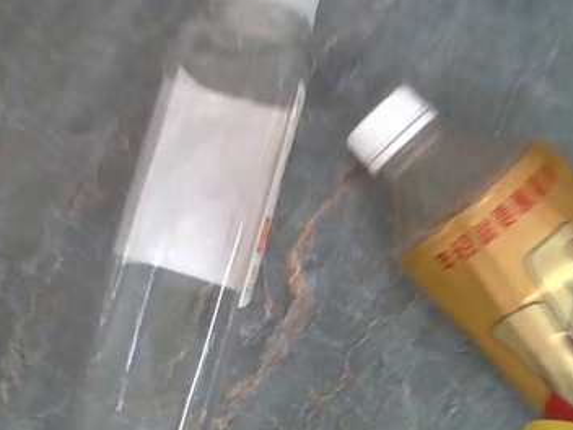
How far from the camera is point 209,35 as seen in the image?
22.4 cm

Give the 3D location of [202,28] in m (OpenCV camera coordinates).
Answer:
(-0.030, -0.067, 0.227)

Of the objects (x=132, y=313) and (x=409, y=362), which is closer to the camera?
(x=132, y=313)

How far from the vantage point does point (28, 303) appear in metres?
0.28

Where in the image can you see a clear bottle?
[202, 227]

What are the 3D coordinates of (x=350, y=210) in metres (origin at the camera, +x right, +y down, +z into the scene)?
(0.026, -0.002, 0.278)

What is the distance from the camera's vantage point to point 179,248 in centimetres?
21.8

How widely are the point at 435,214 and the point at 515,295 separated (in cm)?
3.5

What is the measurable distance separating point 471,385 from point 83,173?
18.7cm

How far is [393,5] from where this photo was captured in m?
0.28

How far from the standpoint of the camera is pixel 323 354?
0.900 feet

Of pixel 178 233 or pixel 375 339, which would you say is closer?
pixel 178 233

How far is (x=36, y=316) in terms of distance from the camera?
278 mm

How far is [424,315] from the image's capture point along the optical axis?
0.28 meters

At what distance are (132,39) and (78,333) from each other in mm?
135

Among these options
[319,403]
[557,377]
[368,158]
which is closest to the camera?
[557,377]

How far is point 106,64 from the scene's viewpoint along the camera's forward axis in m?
0.28

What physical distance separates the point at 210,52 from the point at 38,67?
0.11 m
